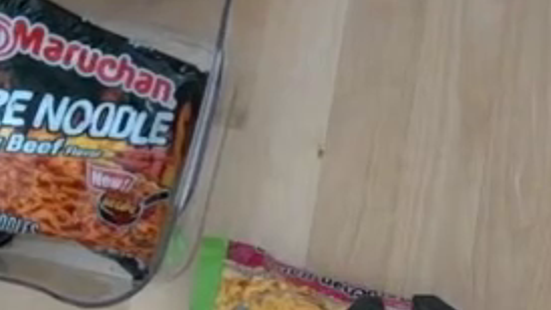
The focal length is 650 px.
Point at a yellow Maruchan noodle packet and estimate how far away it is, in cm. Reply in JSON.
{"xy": [268, 306], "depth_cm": 33.6}
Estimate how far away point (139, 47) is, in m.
0.334
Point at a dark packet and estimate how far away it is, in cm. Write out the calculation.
Pixel: (45, 115)
Endpoints: (11, 233), (66, 10)
Apparent size = √((66 − 11)² + (233 − 10)²) = 230 px
Physical size ≈ 11.2 cm
Distance from the camera = focal length × physical size / apparent size = 650 × 11.2 / 230 = 31.7 cm
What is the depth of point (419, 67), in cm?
38.3
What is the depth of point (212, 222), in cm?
36.9
